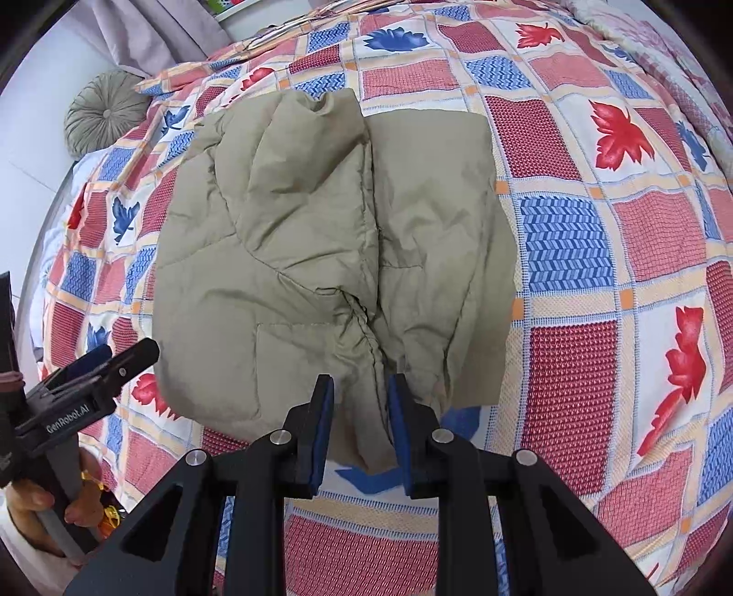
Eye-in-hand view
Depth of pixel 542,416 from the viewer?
It's 7.0 in away.
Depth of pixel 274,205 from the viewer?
It's 6.7 in away.
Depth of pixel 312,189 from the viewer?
It's 6.8 in away.
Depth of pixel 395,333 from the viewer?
It's 5.7 in away.
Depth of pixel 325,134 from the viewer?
It's 6.1 in away.
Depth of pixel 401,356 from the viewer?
It's 5.4 in away.
